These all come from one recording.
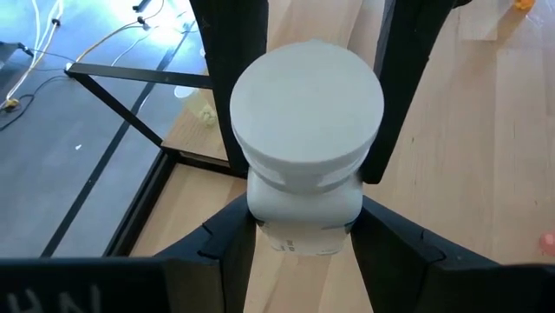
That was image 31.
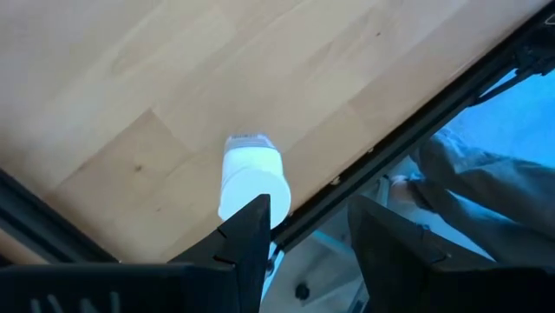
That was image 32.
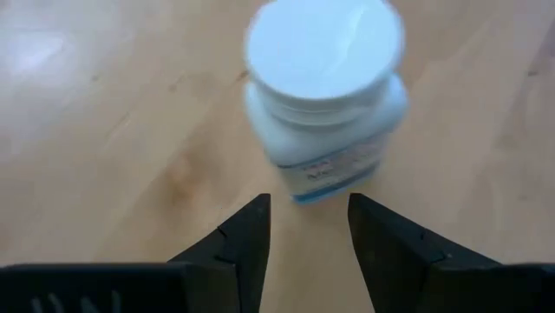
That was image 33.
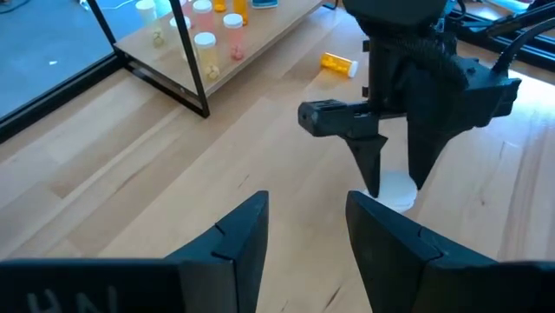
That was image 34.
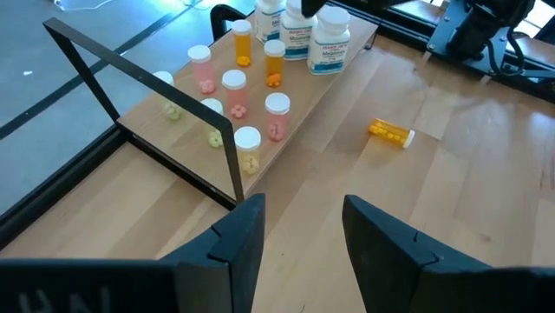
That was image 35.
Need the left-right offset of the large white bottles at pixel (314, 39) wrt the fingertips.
right 37 mm
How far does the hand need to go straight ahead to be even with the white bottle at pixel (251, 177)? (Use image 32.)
approx. 42 mm
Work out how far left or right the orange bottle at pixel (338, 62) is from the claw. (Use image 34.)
right 91 mm
